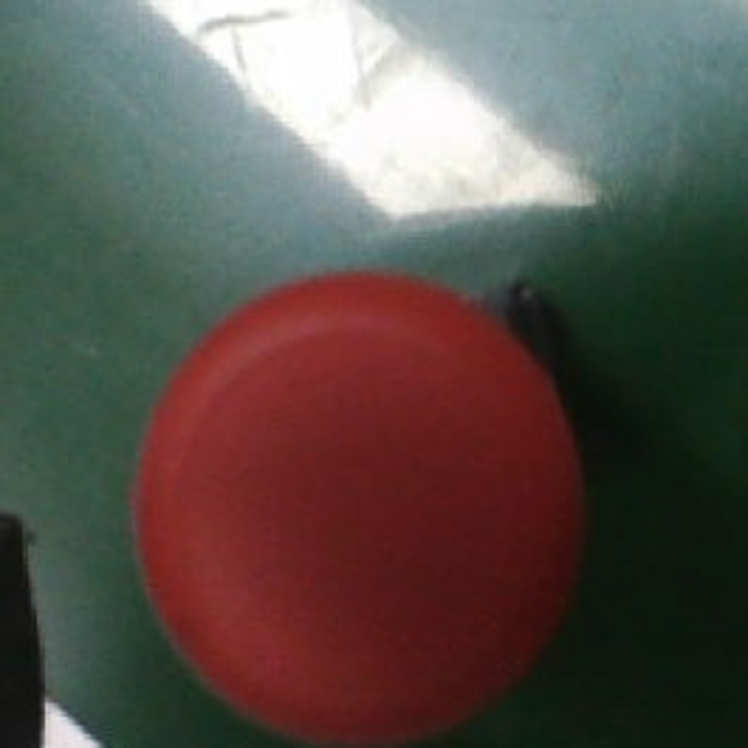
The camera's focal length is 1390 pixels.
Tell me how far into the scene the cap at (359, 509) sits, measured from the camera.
4.2 inches

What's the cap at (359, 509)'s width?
1.4 inches

